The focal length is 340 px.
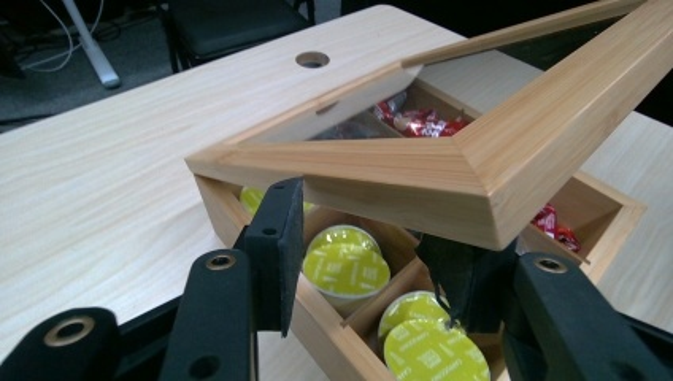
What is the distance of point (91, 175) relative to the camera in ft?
1.11

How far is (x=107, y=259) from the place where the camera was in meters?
0.28

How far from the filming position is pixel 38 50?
1.71m

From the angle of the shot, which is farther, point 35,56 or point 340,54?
point 35,56

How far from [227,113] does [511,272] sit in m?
0.39

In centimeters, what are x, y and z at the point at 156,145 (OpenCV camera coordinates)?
(-19.3, -4.8, 37.0)

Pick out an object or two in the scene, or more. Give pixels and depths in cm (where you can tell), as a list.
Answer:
- lid (381,167)
- yellow capsules (345,262): 21.3 cm

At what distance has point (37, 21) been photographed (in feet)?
5.58

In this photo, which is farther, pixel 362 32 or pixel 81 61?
pixel 81 61

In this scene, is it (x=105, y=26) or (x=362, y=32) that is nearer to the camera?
(x=362, y=32)

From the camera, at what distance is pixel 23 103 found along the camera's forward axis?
142.5cm

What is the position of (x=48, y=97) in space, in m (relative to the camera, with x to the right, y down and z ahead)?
(-1.227, -0.395, 1.459)

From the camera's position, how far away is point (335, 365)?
196mm

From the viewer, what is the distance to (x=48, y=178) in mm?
334

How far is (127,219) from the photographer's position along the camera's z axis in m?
0.30

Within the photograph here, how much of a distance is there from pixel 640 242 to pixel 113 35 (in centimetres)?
227.0

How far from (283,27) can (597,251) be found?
1033 millimetres

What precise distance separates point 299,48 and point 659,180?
0.48m
